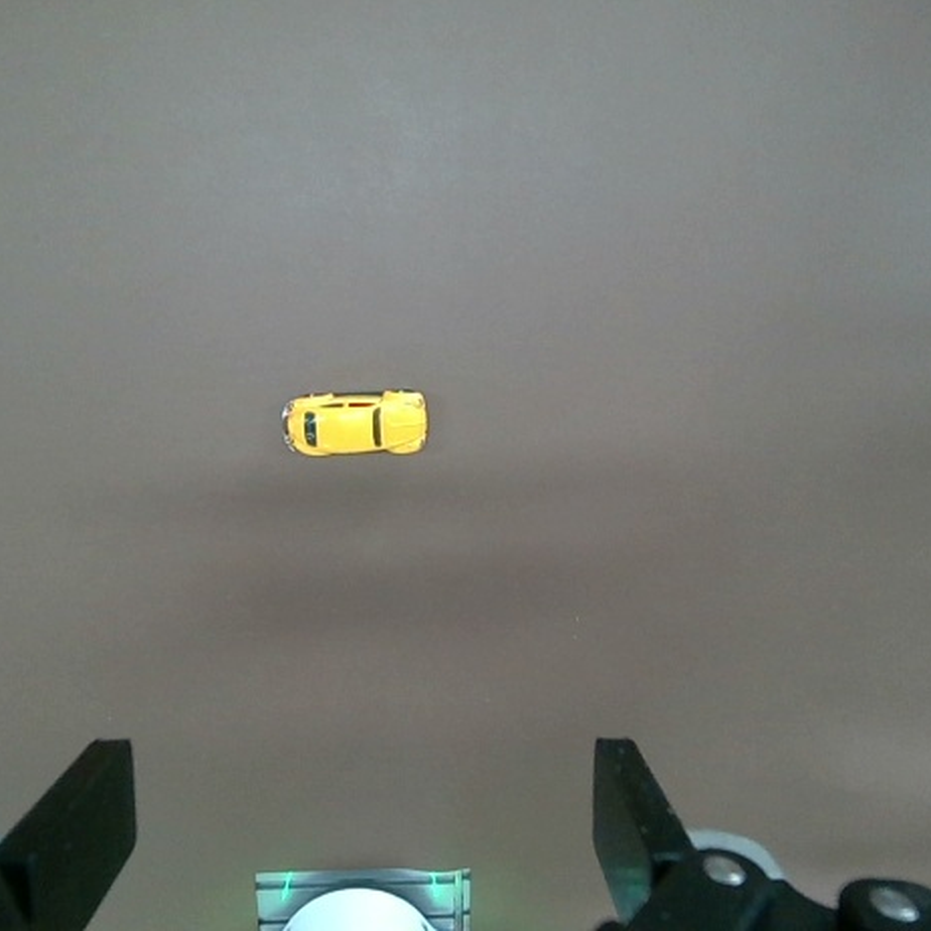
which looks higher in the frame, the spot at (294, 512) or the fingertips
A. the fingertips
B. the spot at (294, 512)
B.
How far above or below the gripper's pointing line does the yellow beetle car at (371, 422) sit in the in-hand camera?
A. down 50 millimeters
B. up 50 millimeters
B.
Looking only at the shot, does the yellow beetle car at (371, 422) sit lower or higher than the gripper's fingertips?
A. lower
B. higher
B.
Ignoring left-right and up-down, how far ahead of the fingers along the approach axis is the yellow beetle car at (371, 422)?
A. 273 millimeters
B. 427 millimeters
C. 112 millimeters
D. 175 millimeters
B.
